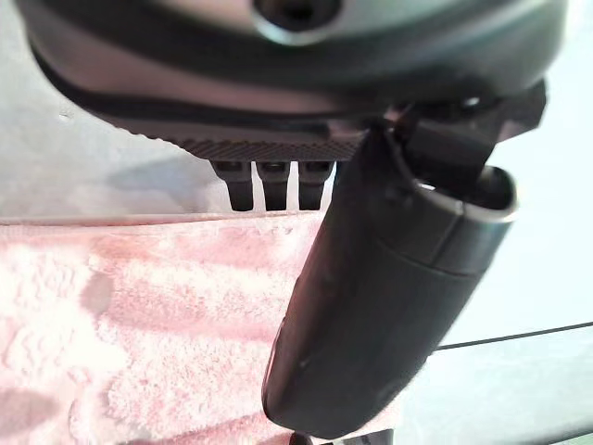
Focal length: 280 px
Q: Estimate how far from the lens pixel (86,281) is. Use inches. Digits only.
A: 7.4
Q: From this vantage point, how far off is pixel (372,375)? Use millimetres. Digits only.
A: 69
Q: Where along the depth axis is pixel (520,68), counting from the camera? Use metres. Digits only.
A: 0.046
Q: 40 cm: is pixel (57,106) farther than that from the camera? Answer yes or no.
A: No
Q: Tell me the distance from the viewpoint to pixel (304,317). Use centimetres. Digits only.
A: 7.4
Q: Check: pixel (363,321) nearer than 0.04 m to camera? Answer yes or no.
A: No
